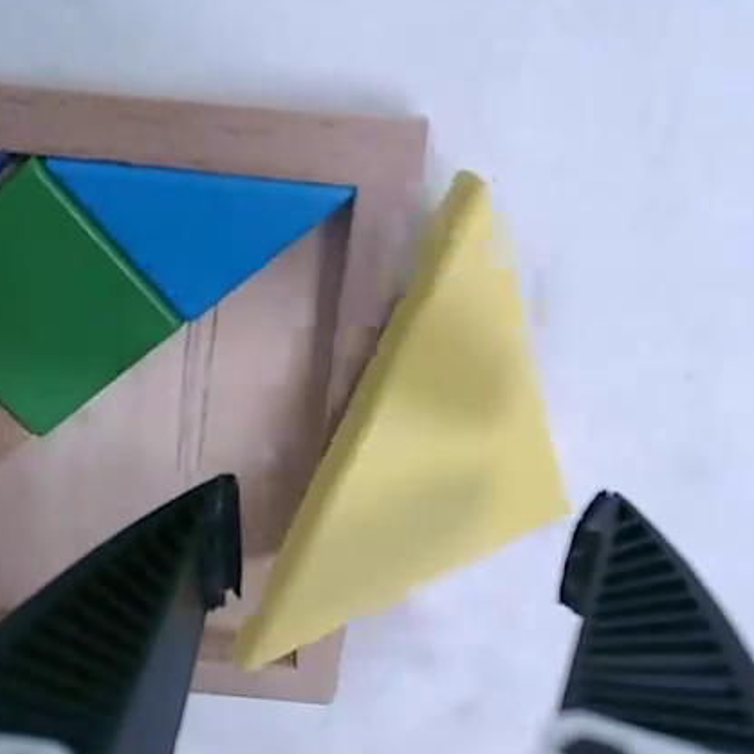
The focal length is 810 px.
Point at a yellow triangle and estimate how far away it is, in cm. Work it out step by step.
Position in the image: (433, 439)
Edges: (344, 414), (563, 514)
Size in pixels = sqrt((563 - 344)^2 + (514 - 414)^2) = 241 px
Actual size ≈ 4.8 cm
Distance = focal length * actual size / size in pixels = 810 * 4.8 / 241 = 16.1 cm
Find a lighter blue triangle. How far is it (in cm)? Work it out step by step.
Position in the image: (188, 220)
Edges: (185, 318), (199, 172)
Size in pixels = sqrt((199 - 185)^2 + (318 - 172)^2) = 147 px
Actual size ≈ 2.5 cm
Distance = focal length * actual size / size in pixels = 810 * 2.5 / 147 = 13.8 cm
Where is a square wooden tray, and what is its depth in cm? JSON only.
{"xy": [385, 220], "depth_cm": 13.1}
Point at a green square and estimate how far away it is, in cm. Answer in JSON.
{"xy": [27, 294], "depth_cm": 13.5}
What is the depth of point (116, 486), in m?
0.160
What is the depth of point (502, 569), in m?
0.166
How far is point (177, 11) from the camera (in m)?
0.122
